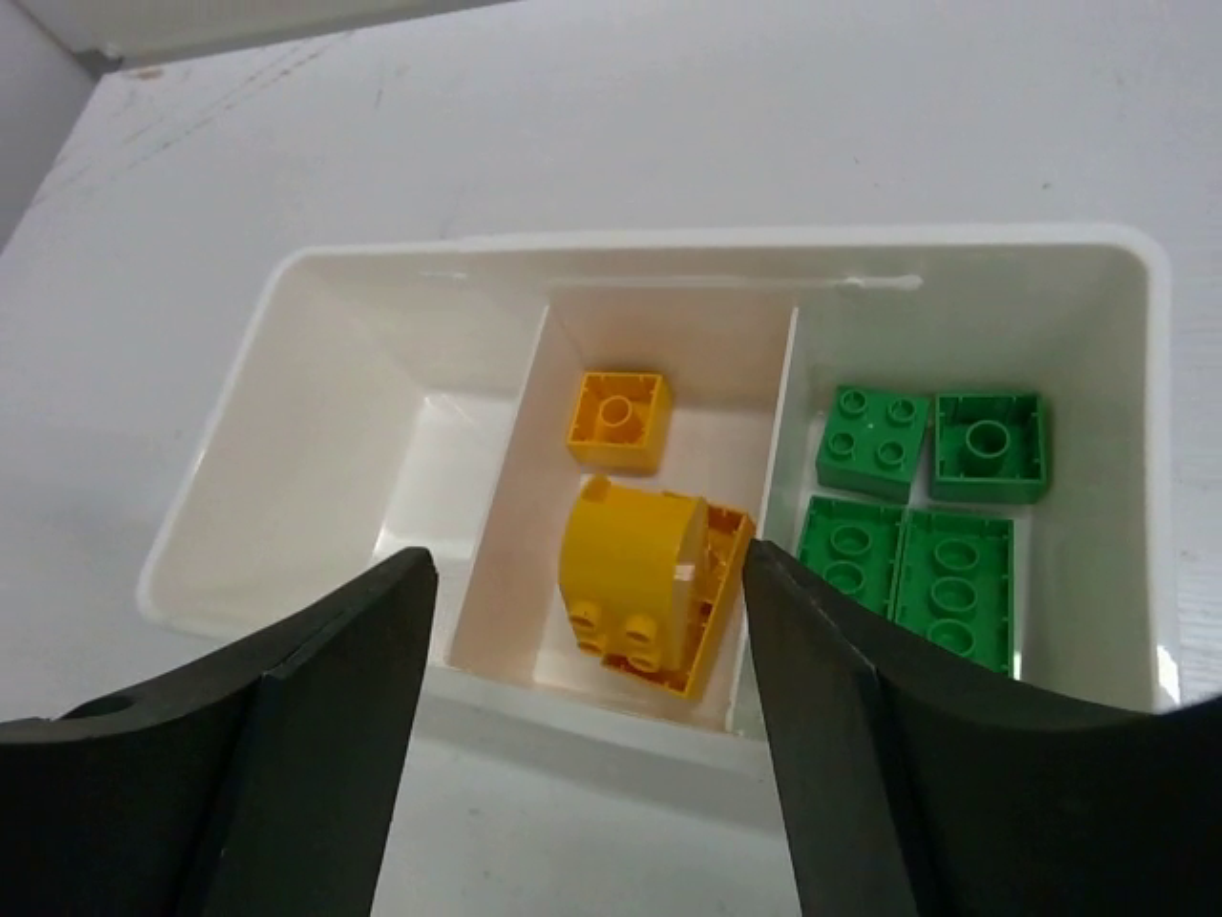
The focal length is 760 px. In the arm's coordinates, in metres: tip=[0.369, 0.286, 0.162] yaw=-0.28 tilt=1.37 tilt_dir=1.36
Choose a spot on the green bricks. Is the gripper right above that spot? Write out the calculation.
Green bricks: at (927, 507)
Spot straight below the gripper: (717, 680)
Error right in the image ≈ 0.076 m
Error up in the image ≈ 0.052 m
Image right, in the arm's axes = (cos(yaw), sin(yaw)) = (cos(-0.28), sin(-0.28)) = (0.961, -0.276)
Image up, in the arm's axes = (-sin(yaw), cos(yaw)) = (0.276, 0.961)
Move = error right * image right + error up * image up = 0.076 * (0.961, -0.276) + 0.052 * (0.276, 0.961) = (0.087, 0.029) m
Goal = tip + move = (0.369, 0.286) + (0.087, 0.029) = (0.456, 0.315) m
Length of the move = sqrt(0.087^2 + 0.029^2) = 0.092 m
Lined up (within 0.02 m)? 0.092 >= 0.02, so no
